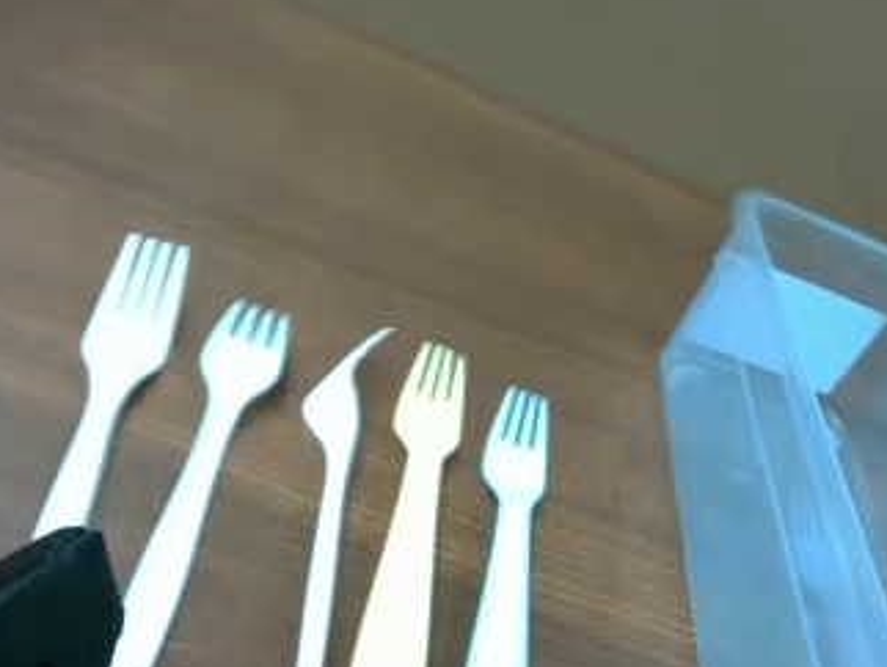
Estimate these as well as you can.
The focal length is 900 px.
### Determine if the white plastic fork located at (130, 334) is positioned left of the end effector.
Yep.

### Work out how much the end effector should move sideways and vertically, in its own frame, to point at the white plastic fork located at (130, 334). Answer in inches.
5.9 to the left, 3.7 down

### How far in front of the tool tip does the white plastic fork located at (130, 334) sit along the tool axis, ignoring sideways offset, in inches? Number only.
8.1

